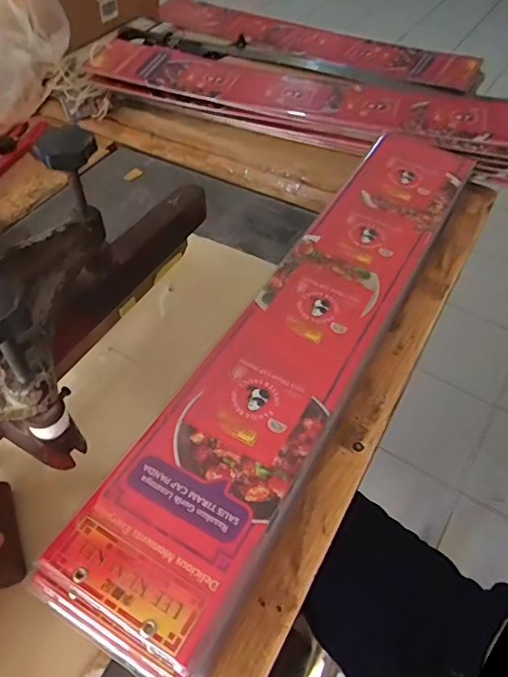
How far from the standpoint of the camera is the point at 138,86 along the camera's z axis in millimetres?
676

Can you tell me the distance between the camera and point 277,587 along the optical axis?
1.110 ft

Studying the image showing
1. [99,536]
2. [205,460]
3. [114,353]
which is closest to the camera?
[99,536]

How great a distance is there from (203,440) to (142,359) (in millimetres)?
116

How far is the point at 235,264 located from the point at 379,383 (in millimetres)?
186

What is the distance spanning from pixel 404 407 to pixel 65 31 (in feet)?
4.034

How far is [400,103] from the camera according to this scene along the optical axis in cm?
68.8

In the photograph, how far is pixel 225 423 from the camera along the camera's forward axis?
0.372m

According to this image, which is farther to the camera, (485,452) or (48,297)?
(485,452)

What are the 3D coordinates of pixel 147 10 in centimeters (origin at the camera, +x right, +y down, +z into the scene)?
(-18.6, -57.2, 91.5)

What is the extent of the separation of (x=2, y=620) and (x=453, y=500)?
130.4cm

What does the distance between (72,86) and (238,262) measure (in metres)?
0.401

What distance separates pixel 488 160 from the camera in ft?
2.075

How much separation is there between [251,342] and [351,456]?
0.385 ft

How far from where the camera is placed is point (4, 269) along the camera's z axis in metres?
0.304

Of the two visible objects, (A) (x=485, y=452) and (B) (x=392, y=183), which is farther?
(A) (x=485, y=452)

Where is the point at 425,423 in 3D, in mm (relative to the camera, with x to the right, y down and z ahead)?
(496, 247, 1517)

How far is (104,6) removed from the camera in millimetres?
830

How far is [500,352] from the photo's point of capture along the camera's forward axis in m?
1.674

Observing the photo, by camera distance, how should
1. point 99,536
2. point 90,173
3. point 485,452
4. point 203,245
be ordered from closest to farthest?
point 99,536 < point 203,245 < point 90,173 < point 485,452

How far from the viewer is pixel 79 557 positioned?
305 millimetres

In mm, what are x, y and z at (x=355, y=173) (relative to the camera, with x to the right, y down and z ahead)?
(110, -178, 569)
